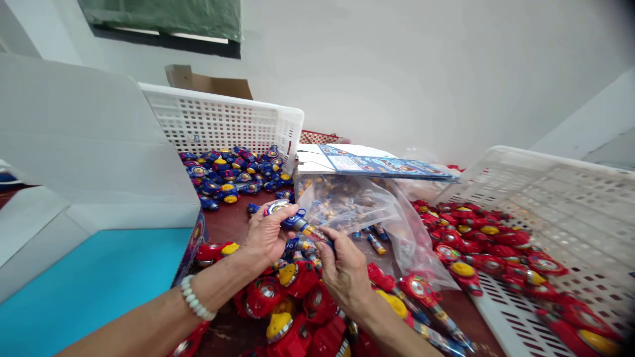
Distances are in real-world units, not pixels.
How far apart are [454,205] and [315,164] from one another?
1.910 ft

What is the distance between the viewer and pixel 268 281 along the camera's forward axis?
0.271m

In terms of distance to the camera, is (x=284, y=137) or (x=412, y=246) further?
(x=284, y=137)

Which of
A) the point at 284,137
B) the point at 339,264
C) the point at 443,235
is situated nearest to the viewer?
the point at 339,264

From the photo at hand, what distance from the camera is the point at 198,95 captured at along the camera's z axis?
471mm

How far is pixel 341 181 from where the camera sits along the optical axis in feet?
2.179

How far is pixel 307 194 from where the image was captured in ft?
1.629

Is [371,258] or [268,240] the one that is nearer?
[268,240]

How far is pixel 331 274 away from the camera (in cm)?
20.6

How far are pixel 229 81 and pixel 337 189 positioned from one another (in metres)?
0.909

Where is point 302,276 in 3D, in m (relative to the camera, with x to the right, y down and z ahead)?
(-0.014, 0.216, 0.257)

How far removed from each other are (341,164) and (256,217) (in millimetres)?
380

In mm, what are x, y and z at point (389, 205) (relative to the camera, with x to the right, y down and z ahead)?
(221, 102, 434)

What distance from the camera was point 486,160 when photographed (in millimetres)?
520

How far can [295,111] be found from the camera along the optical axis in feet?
1.922

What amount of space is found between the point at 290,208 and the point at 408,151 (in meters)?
1.072

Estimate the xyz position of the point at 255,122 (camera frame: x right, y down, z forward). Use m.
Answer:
(-0.239, -0.320, 0.679)

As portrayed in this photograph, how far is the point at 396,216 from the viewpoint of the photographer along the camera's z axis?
404 millimetres

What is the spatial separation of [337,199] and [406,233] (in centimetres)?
23.7

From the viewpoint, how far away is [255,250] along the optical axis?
0.202 m

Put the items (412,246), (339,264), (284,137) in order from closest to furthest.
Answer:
(339,264), (412,246), (284,137)

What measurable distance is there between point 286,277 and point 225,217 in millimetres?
332

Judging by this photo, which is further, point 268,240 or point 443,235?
point 443,235
